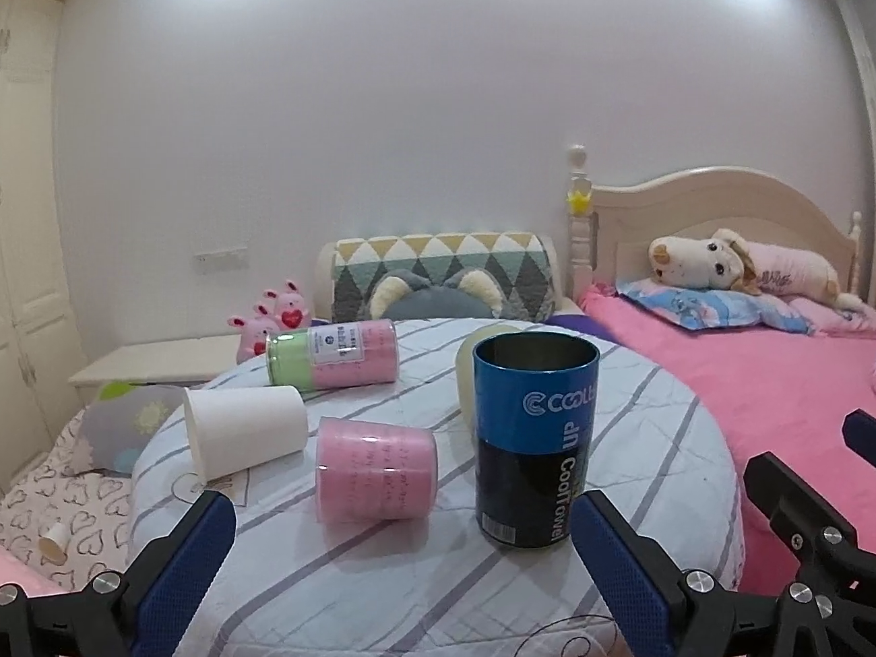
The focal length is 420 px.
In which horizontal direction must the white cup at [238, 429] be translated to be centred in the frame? right
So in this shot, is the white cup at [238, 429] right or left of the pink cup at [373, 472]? left
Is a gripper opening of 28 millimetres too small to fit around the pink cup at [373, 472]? yes
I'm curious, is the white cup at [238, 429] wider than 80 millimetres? no
